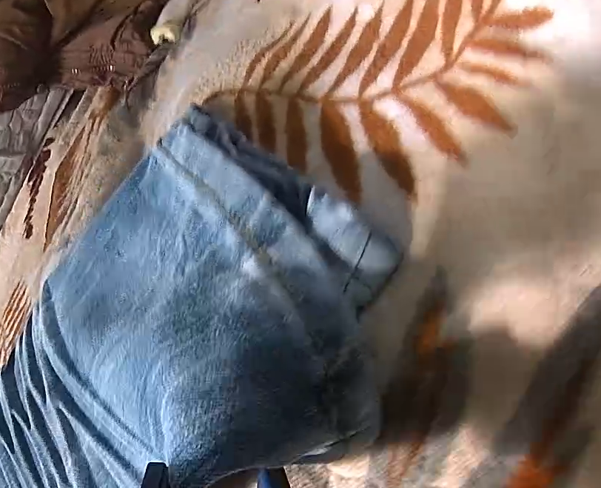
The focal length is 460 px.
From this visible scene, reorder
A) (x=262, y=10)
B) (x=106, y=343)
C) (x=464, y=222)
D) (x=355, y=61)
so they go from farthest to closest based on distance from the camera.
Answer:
(x=262, y=10) → (x=355, y=61) → (x=106, y=343) → (x=464, y=222)

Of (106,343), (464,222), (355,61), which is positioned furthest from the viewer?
(355,61)

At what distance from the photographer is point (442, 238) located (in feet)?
0.435

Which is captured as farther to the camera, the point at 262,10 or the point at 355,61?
the point at 262,10

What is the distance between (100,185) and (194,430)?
22.8 centimetres

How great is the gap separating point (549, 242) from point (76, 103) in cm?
54.7

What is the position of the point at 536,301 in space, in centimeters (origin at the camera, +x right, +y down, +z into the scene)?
(6.4, 1.1, 11.0)

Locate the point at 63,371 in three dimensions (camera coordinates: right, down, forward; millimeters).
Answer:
(-106, 54, 179)

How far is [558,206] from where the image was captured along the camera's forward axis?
114mm

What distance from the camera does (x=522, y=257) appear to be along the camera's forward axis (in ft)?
0.381

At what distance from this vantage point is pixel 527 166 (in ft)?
0.402

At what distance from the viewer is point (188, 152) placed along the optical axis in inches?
7.13

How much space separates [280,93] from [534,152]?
0.126m

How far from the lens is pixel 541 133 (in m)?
0.122

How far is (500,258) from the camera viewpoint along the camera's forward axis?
4.72 inches

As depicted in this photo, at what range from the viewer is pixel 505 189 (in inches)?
4.92

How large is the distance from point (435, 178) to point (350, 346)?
6.1 cm

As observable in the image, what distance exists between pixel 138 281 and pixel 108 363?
3.4cm

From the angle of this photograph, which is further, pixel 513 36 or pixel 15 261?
pixel 15 261

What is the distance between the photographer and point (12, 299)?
397mm

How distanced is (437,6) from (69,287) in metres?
0.205

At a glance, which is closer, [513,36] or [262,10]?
[513,36]

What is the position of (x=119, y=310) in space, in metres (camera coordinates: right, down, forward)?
(-0.070, 0.024, 0.166)
